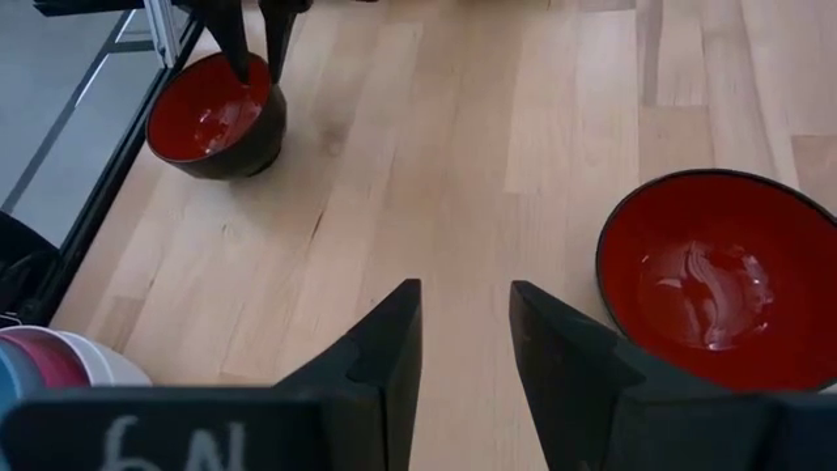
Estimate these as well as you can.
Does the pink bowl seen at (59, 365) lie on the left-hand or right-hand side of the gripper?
left
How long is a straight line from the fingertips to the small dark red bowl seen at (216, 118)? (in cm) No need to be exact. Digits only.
35
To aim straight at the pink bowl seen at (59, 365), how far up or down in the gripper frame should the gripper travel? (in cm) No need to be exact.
10 down
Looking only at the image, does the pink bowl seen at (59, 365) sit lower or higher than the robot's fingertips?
lower
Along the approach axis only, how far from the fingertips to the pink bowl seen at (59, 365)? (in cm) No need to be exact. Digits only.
10
